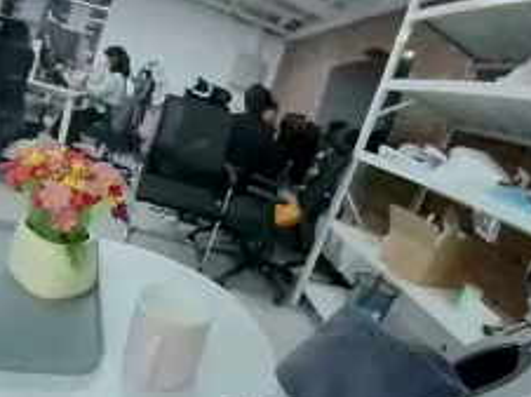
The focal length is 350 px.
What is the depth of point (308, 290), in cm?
212.2
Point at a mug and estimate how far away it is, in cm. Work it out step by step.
Position in the image: (170, 339)
Endpoints: (130, 330), (203, 348)
Size in the image = sqrt((203 - 130)**2 + (348 - 330)**2) = 75 px
Real size ~ 7.6 cm
Depth = focal length * real size / size in the image = 350 * 7.6 / 75 = 35.5 cm
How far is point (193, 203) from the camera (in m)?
1.928
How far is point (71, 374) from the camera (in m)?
0.320
